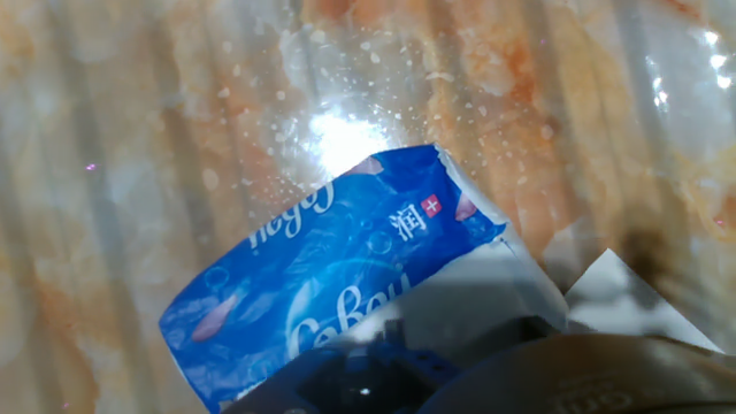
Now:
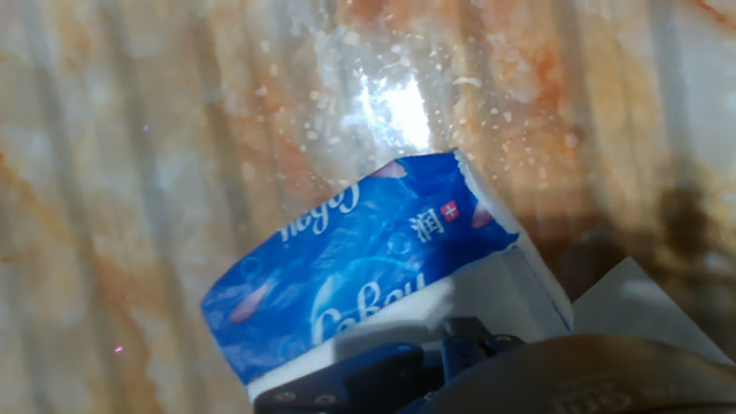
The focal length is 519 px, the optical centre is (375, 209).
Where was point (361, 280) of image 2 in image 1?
[340, 284]
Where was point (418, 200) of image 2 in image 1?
[396, 196]
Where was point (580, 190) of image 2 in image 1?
[559, 182]
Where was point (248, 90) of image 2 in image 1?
[210, 92]
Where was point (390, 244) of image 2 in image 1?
[370, 244]
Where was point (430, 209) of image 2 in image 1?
[410, 205]
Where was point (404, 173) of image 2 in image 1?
[380, 168]
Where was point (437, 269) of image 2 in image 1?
[422, 268]
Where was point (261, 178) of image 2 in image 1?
[225, 186]
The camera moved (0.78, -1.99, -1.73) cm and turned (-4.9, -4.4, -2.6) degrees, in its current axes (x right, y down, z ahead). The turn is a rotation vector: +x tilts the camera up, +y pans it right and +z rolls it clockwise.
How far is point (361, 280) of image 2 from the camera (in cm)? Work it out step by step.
Match in image 1: (340, 284)
Lens distortion: small
Without the rotation = (340, 284) rotated by (4.9, 4.4, 2.6) degrees = (378, 238)
Disparity in y = 238 − 280 = -42 px
Pixels from centre = 238 − 209 = 29 px
Depth = (focal length × move down − pixels from centre × move ahead) ÷ disparity = (519 × (-1.99) − 29 × (-1.73)) ÷ (-42) = (-1032.81 − (-50.17)) ÷ (-42) = -982.64 ÷ (-42) = 23.4 cm
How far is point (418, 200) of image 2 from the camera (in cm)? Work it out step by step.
Match in image 1: (396, 196)
Lens distortion: small
Without the rotation = (396, 196) rotated by (4.9, 4.4, 2.6) degrees = (438, 153)
Disparity in y = 153 − 200 = -47 px
Pixels from centre = 153 − 209 = -56 px
Depth = (focal length × move down − pixels from centre × move ahead) ÷ disparity = (519 × (-1.99) − (-56) × (-1.73)) ÷ (-47) = (-1032.81 − 96.88) ÷ (-47) = -1129.69 ÷ (-47) = 24.0 cm
